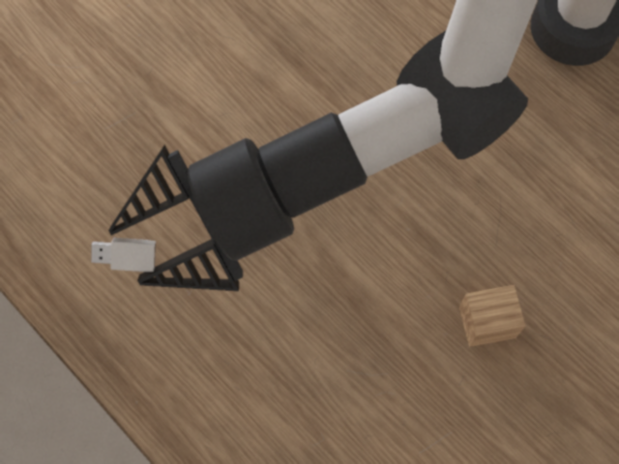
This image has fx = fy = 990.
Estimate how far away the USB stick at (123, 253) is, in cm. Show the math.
True span ≈ 3.8 cm
Edges: (92, 252), (155, 256)
Span in the image = √((155 − 92)² + (256 − 252)²) = 63 px
Depth = focal length × true span ÷ span in the image = 990 × 3.8 ÷ 63 = 59.7 cm
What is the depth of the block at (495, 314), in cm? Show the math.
True span ≈ 4.0 cm
Edges: (463, 320), (520, 310)
Span in the image = √((520 − 463)² + (320 − 310)²) = 58 px
Depth = focal length × true span ÷ span in the image = 990 × 4.0 ÷ 58 = 68.3 cm
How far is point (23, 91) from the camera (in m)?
0.77
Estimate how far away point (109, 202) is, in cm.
73.6
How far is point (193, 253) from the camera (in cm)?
59.0
